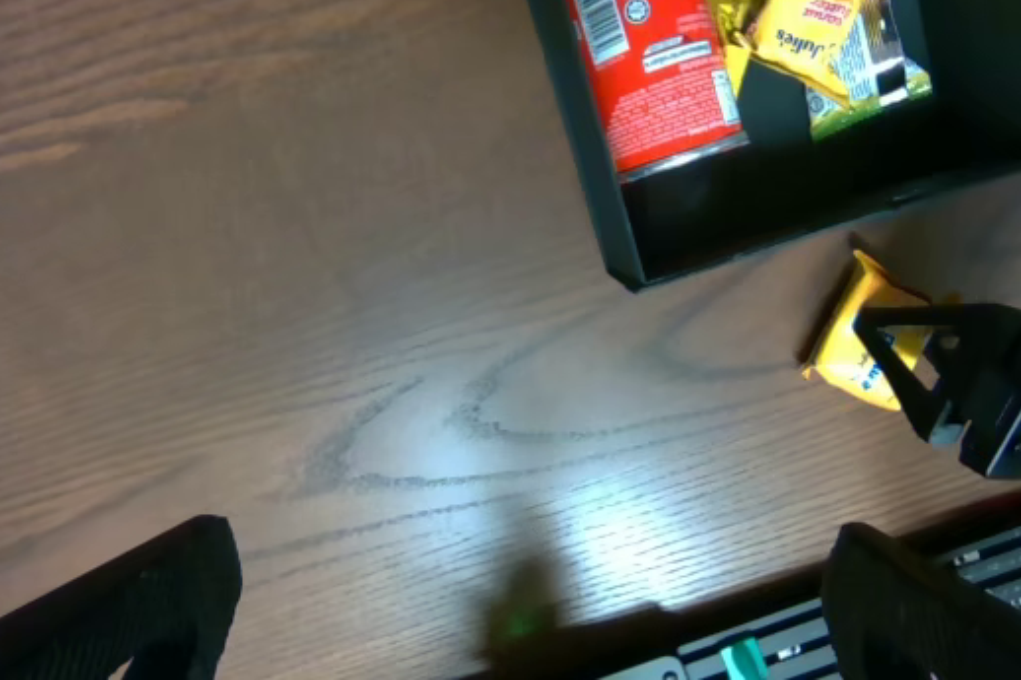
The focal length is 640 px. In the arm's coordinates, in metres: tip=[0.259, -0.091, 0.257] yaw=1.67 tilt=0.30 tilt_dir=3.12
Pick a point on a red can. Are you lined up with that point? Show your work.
Red can: pixel (637, 8)
Going straight down, the gripper lands at: (508, 310)
Offset right in the image ≈ 0.054 m
Offset up in the image ≈ 0.138 m
Image right, in the arm's axes = (cos(yaw), sin(yaw)) = (cos(1.67), sin(1.67)) = (-0.099, 0.995)
Image up, in the arm's axes = (-sin(yaw), cos(yaw)) = (-0.995, -0.099)
Move = offset right · image right + offset up · image up = 0.054 · (-0.099, 0.995) + 0.138 · (-0.995, -0.099) = (-0.143, 0.040) m
New position = tip + move = (0.259, -0.091) + (-0.143, 0.040) = (0.116, -0.051) m
Distance to move = √((-0.143)² + 0.040²) = 0.148 m
Lined up (within 0.02 m)? 0.148 ≥ 0.02, so no
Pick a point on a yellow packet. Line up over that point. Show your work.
Yellow packet: pixel (844, 363)
Going straight down, the gripper lands at: (508, 310)
Offset right in the image ≈ 0.182 m
Offset up in the image ≈ -0.025 m
Image right, in the arm's axes = (cos(yaw), sin(yaw)) = (cos(1.67), sin(1.67)) = (-0.099, 0.995)
Image up, in the arm's axes = (-sin(yaw), cos(yaw)) = (-0.995, -0.099)
Move = offset right · image right + offset up · image up = 0.182 · (-0.099, 0.995) + (-0.025) · (-0.995, -0.099) = (0.007, 0.184) m
New position = tip + move = (0.259, -0.091) + (0.007, 0.184) = (0.266, 0.093) m
Distance to move = √(0.007² + 0.184²) = 0.184 m
Lined up already (within 0.02 m)? 0.184 ≥ 0.02, so no
